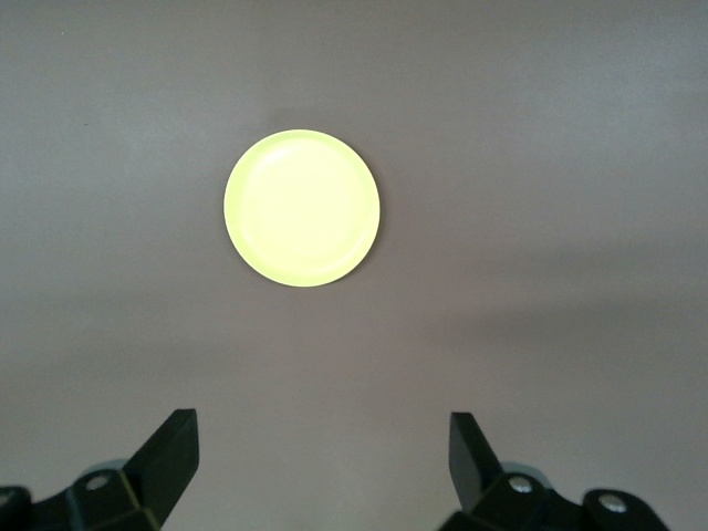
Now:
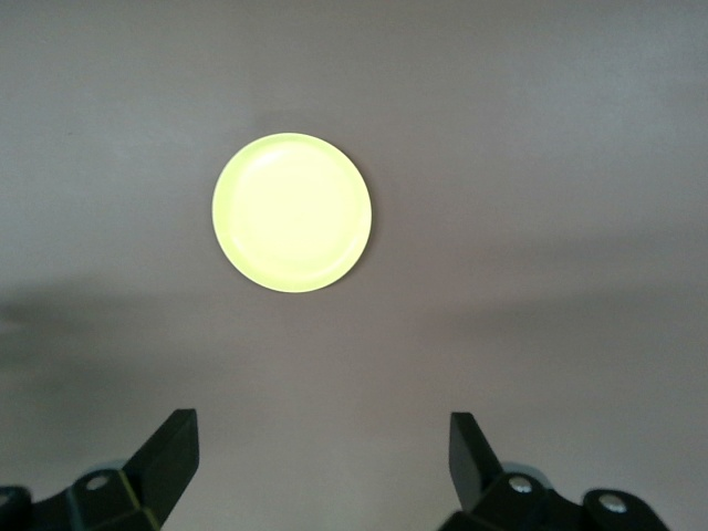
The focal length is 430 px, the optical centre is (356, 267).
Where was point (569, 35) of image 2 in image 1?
[578, 42]
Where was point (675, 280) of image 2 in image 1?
[677, 285]
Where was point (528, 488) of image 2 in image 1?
on the gripper
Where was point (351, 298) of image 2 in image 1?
[357, 294]
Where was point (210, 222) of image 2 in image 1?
[221, 216]
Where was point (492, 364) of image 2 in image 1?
[495, 363]
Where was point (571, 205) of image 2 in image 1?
[576, 208]
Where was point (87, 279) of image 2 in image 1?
[97, 268]
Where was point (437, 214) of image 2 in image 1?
[444, 213]
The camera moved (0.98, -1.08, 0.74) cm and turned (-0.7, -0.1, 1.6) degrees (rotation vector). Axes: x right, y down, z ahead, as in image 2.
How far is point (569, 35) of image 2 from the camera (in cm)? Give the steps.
In image 1: (578, 42)
Lens distortion: small
Corrected for the turn = (578, 42) rotated by (0.7, 0.1, -1.6) degrees = (574, 29)
Parallax in y = 29 - 35 = -6 px, too small to triangulate
Depth by eye: about 46.5 cm
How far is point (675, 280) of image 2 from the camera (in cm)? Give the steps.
In image 1: (677, 285)
Lens distortion: small
Corrected for the turn = (677, 285) rotated by (0.7, 0.1, -1.6) degrees = (678, 271)
Parallax in y = 271 - 280 = -9 px, too small to triangulate
Depth by eye: about 51.6 cm
